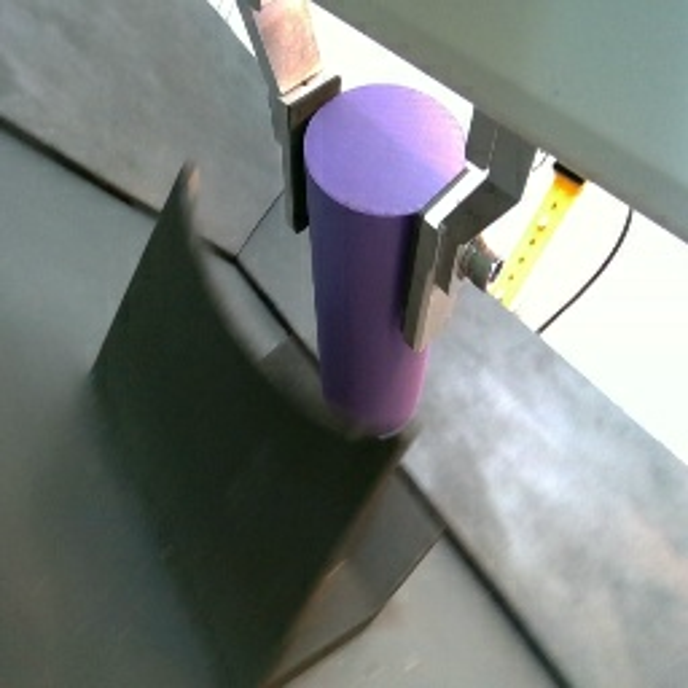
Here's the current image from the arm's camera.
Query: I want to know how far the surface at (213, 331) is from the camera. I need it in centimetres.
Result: About 13.8 cm from the camera.
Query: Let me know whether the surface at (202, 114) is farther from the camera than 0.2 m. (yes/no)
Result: yes
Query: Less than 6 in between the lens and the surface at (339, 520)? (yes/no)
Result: yes
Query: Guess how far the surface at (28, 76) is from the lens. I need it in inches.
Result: Looks like 11.8 in.
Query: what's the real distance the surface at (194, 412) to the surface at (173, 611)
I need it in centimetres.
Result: approx 4.5 cm
